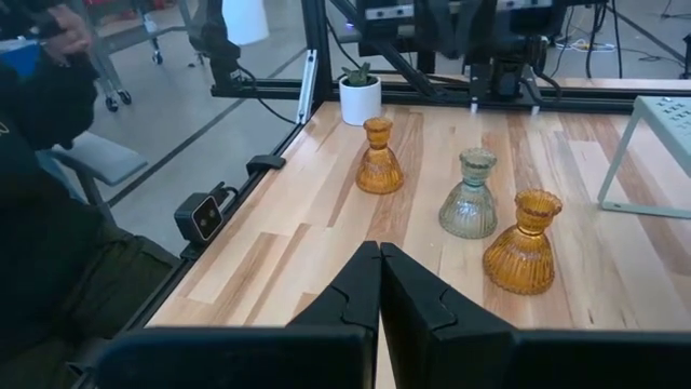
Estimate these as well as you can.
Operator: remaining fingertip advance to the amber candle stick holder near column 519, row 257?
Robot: Looks like 19.6cm.
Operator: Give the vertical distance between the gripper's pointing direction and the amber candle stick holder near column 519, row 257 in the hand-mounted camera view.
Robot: Jog 11.5cm down.
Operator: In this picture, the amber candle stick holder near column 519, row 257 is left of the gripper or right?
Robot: I'm going with right.
